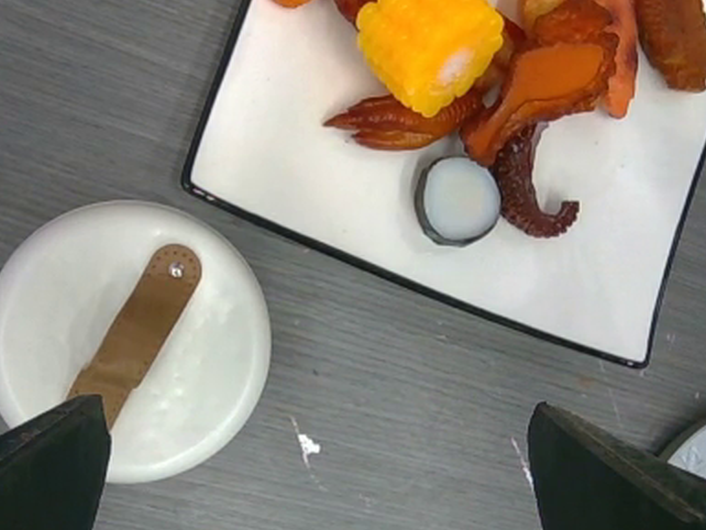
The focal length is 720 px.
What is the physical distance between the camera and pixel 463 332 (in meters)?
0.322

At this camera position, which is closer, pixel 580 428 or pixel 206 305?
pixel 580 428

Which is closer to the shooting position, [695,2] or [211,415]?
[211,415]

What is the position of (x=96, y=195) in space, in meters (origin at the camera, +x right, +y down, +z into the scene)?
(-0.100, -0.027, 0.280)

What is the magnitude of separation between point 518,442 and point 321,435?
0.094 m

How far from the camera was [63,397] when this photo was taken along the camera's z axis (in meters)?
0.250

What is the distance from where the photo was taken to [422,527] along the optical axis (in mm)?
316

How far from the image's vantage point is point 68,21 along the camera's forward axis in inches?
10.96

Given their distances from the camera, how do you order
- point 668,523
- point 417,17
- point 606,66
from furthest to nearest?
point 606,66
point 417,17
point 668,523

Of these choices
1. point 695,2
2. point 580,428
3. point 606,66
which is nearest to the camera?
point 580,428

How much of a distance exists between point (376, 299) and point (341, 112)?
0.079m

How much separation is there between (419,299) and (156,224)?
117 millimetres

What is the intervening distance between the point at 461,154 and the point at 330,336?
0.306 feet

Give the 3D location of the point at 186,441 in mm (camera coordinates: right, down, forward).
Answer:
(-63, 67, 265)

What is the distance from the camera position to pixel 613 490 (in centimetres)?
10.4

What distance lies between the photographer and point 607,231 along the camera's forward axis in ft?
1.064

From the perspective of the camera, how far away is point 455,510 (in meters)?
0.320

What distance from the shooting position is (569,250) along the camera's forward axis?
31.9cm

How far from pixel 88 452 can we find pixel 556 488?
0.088m

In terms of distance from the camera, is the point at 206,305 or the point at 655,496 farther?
the point at 206,305

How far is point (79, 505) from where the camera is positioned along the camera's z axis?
0.125 meters

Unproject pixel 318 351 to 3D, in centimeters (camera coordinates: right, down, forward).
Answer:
(-1.5, 3.7, 30.4)

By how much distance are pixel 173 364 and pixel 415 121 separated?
131 millimetres
